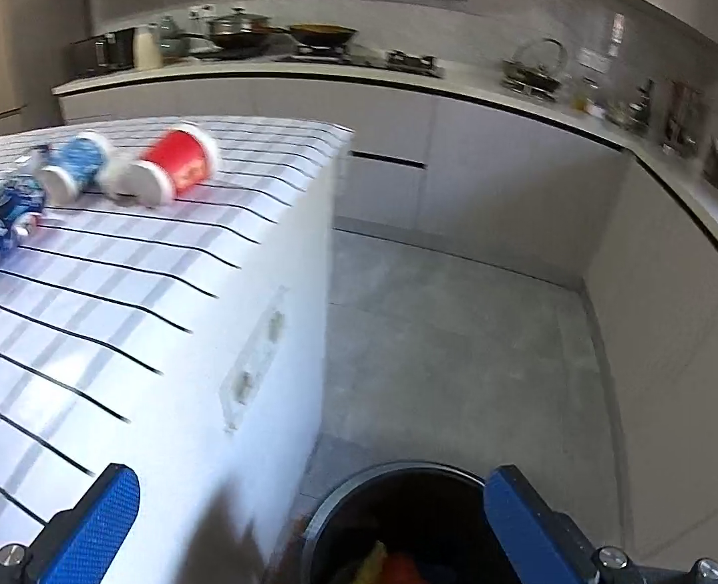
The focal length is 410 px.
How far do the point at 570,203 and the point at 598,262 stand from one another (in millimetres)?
294

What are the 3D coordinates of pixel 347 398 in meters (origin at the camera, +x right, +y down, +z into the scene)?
(-0.033, 0.328, 1.241)

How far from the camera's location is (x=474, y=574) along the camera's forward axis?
0.388 meters

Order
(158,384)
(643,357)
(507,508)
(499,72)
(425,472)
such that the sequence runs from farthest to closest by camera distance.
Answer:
(499,72) > (643,357) > (425,472) > (158,384) > (507,508)

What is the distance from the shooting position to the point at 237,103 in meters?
1.660

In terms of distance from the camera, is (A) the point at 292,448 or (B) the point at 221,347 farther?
(A) the point at 292,448

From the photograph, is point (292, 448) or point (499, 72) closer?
point (292, 448)

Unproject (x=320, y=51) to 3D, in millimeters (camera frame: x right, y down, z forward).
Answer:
(-146, -1140, 1695)

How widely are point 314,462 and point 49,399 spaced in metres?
0.966

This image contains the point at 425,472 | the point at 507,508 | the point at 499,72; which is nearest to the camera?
the point at 507,508

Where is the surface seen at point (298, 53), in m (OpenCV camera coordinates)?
(-0.244, -1.137, 1.689)

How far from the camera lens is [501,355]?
1460 millimetres

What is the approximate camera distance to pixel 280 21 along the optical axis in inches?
72.71

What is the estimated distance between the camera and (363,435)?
44.98 inches

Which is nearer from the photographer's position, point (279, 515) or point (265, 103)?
point (279, 515)

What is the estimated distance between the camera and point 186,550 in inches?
13.65

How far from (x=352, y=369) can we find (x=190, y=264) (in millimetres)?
1081

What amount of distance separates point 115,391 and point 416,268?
1.667m

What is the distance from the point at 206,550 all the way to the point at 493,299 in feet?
5.057

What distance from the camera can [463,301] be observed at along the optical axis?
1673 millimetres

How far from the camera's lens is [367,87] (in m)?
1.519

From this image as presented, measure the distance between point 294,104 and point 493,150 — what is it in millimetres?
843

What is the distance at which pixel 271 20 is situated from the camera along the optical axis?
1.850 metres
